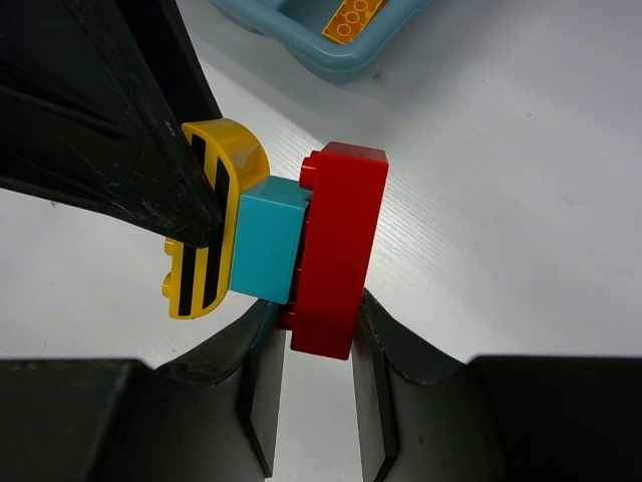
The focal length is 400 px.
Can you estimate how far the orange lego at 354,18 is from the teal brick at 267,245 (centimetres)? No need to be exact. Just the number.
34
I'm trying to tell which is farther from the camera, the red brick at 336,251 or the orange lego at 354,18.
orange lego
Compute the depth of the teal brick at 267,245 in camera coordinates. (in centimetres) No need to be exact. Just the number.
12
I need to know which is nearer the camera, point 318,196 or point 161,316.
point 318,196
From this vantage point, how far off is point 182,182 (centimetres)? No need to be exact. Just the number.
11
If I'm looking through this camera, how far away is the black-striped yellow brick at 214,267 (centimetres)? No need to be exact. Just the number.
12
